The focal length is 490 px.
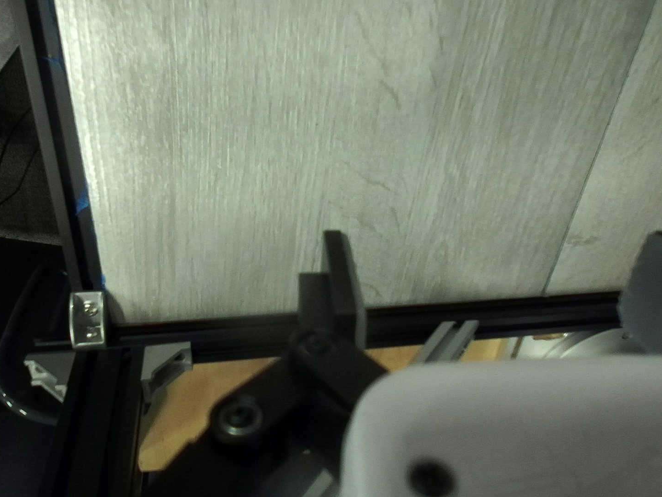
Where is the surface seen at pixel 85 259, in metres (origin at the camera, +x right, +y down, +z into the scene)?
(-0.144, 0.007, 0.282)

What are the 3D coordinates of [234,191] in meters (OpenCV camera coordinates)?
(-0.055, -0.033, 0.279)

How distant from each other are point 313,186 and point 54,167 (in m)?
0.140

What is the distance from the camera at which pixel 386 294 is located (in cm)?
34.6

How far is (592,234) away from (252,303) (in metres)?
0.239

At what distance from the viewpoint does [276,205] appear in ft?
0.952

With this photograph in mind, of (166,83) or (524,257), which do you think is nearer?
(166,83)

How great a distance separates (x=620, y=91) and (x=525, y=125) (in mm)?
59

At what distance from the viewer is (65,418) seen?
0.251 meters

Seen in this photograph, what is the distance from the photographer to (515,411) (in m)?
0.078

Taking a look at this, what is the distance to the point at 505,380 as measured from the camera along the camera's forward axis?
0.083 m

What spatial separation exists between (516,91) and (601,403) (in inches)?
9.66

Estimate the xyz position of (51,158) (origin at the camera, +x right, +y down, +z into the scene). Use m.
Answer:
(-0.145, -0.046, 0.248)

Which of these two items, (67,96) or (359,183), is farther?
(359,183)

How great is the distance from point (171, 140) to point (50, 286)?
20.9cm

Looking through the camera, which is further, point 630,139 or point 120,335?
point 630,139

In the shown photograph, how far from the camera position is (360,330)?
11.6cm

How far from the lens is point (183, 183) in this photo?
0.270 meters

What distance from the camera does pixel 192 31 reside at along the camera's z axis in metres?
0.232

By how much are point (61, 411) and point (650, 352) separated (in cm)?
26.4

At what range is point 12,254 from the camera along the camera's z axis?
3.420 feet

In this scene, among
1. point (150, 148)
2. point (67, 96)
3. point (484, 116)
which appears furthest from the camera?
point (484, 116)

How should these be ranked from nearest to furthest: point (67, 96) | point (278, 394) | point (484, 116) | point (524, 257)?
point (278, 394) < point (67, 96) < point (484, 116) < point (524, 257)
